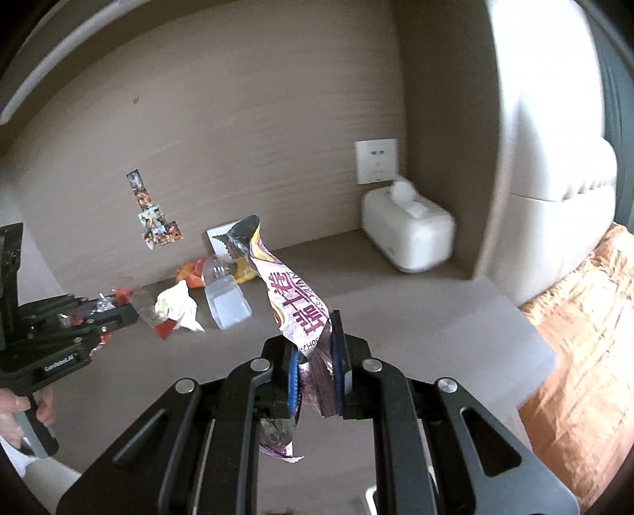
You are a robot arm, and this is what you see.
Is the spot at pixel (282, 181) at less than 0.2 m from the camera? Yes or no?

no

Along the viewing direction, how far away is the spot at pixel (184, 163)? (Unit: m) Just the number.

0.349

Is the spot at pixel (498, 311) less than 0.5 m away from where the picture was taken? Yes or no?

yes

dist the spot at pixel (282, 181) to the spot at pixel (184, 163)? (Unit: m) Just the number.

0.181

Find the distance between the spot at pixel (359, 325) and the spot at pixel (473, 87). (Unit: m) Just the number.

0.364

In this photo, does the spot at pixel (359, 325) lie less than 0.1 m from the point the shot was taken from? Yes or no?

no

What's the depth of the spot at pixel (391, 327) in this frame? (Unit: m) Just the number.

0.303

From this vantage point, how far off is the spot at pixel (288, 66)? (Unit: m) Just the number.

0.298

